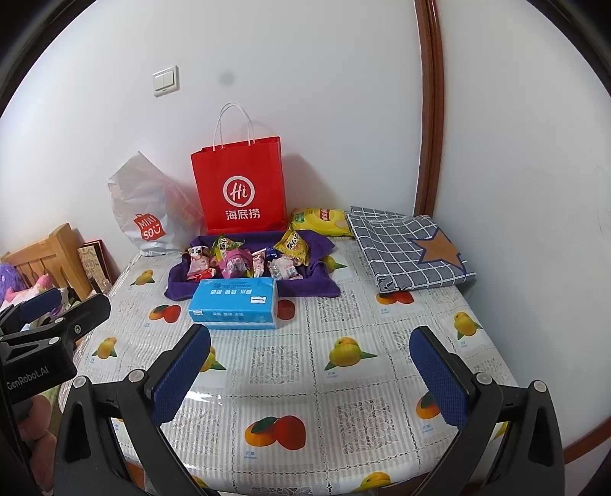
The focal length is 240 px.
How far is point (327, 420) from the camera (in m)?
0.268
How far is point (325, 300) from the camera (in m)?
0.462
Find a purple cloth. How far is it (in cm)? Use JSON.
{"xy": [317, 283], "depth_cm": 46.1}
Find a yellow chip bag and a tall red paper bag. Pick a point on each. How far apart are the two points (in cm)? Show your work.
Yellow chip bag: pixel (291, 245), depth ≈ 52.5 cm
Tall red paper bag: pixel (238, 178), depth ≈ 54.0 cm
Offset across the image ≈ 21.7 cm
Depth offset = 54.0 − 52.5 = 1.5 cm
Total distance = √(offset across the image² + depth offset²) = √(21.7² + 1.5²) = 21.8 cm
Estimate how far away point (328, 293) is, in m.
0.469
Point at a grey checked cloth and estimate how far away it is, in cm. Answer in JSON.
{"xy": [385, 235], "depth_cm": 62.7}
